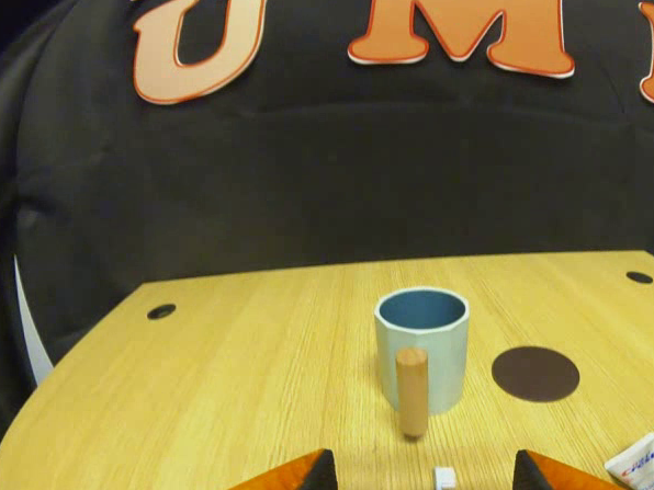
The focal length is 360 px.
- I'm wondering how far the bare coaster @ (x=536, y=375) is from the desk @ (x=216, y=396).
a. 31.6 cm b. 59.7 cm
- a.
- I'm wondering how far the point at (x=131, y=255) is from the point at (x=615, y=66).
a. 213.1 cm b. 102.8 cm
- b.
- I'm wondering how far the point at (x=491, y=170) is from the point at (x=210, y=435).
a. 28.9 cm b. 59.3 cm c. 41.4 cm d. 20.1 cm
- b.
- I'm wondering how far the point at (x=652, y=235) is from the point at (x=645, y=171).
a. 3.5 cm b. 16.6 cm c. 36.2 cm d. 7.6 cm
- b.
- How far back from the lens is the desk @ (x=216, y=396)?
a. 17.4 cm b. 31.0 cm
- b.
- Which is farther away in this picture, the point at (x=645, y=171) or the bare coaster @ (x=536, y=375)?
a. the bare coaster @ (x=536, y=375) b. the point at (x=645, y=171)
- b.
